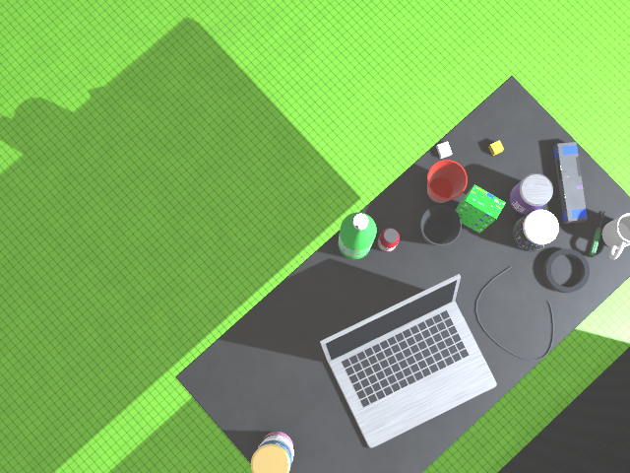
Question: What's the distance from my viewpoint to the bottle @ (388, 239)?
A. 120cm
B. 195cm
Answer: B

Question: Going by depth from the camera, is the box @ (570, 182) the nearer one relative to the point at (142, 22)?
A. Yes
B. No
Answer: A

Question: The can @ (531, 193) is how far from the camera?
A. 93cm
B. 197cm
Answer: B

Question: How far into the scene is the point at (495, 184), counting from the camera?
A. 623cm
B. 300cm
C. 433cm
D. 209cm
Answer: D

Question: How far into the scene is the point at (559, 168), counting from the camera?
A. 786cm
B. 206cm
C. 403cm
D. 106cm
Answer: B

